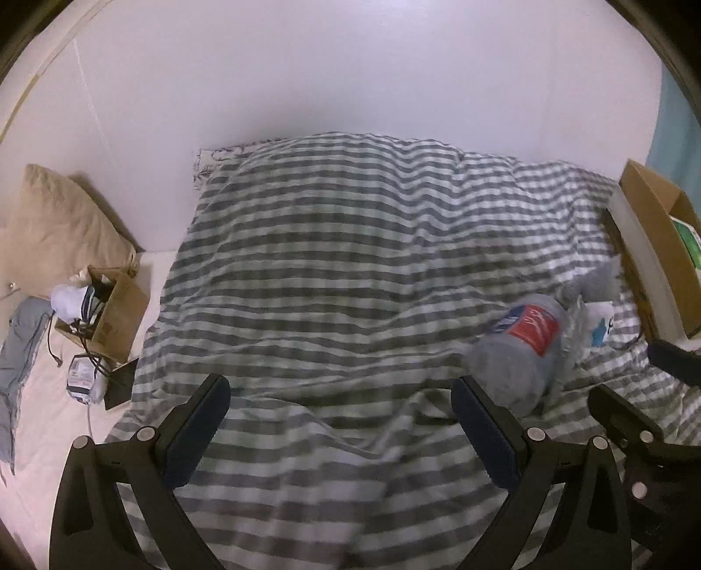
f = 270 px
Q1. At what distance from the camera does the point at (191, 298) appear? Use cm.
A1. About 24.3 centimetres.

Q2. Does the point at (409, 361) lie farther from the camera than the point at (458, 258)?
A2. No.

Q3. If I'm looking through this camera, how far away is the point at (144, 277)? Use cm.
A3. About 47.3 centimetres.

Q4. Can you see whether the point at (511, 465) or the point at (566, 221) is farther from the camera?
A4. The point at (566, 221).

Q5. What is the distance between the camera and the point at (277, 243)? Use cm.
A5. About 23.8 centimetres.

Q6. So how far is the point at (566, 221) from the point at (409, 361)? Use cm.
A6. About 28.5 centimetres.

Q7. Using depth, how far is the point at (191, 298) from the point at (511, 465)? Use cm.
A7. About 27.8 centimetres.

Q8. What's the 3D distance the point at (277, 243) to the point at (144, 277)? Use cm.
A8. About 43.8 centimetres.

